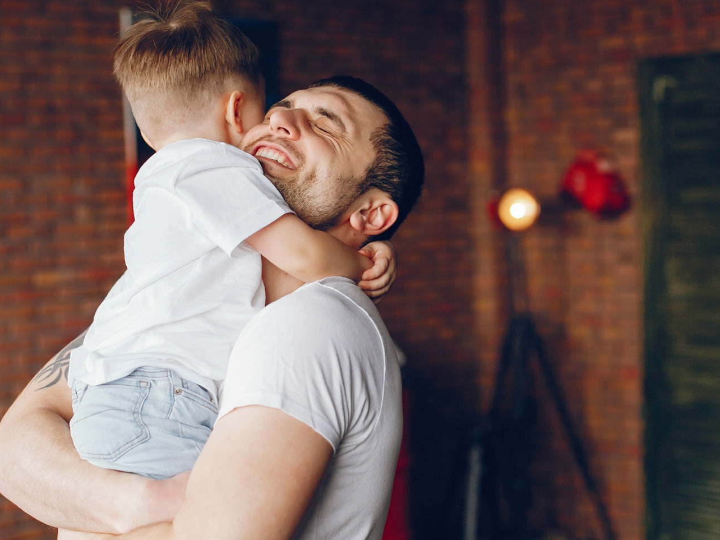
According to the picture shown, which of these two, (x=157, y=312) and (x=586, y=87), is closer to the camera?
(x=157, y=312)

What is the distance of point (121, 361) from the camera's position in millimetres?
1197

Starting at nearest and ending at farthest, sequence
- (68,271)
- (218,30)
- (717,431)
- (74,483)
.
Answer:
(74,483) < (218,30) < (68,271) < (717,431)

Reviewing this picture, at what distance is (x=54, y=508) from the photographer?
1.12m

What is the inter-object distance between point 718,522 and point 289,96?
147 inches

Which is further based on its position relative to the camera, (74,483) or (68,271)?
(68,271)

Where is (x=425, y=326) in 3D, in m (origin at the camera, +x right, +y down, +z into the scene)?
(0.38, 0.33, 4.62)

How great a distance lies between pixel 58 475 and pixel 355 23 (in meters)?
3.63

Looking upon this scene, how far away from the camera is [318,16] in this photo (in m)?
4.19

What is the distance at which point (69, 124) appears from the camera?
3410mm

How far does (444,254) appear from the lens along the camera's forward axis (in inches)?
186

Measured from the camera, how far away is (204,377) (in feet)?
3.91

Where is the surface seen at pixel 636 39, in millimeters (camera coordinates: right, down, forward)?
(1483, -1236, 4288)

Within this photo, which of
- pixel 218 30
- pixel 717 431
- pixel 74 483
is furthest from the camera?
pixel 717 431

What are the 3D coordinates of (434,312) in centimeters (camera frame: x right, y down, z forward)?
(44, 25, 467)

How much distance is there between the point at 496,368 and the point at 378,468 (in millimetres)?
3771

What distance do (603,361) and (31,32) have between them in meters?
3.38

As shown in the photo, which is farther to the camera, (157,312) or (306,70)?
(306,70)

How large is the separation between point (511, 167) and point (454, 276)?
0.76 meters

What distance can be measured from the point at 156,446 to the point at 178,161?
0.45 m

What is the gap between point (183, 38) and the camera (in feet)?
4.47

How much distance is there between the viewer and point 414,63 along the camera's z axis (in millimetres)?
4559

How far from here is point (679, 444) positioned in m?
4.24
